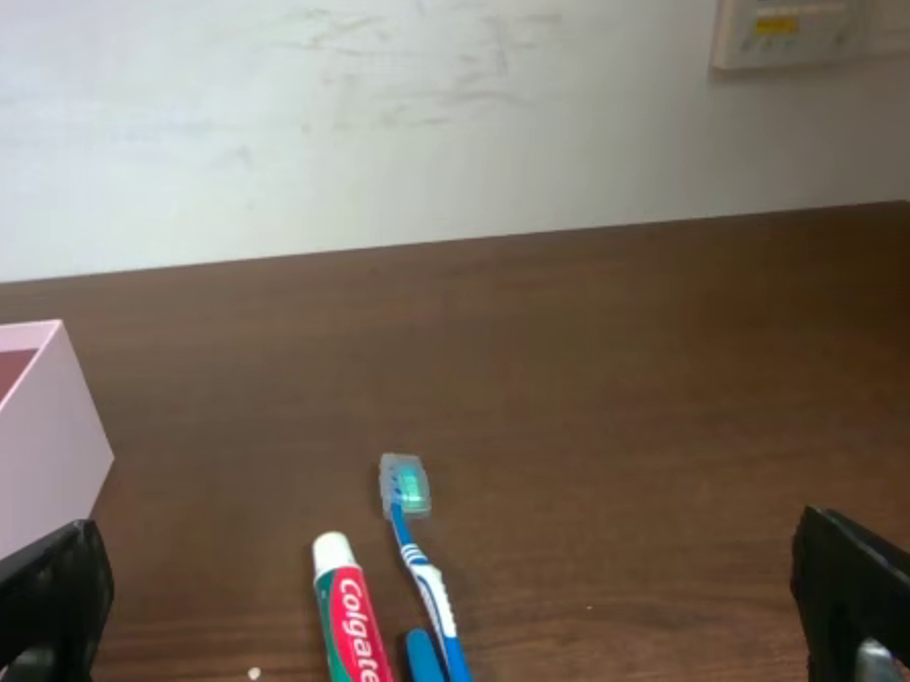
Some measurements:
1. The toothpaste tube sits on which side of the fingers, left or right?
left
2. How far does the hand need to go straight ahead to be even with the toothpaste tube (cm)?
10.4
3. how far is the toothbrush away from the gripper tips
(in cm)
23.5
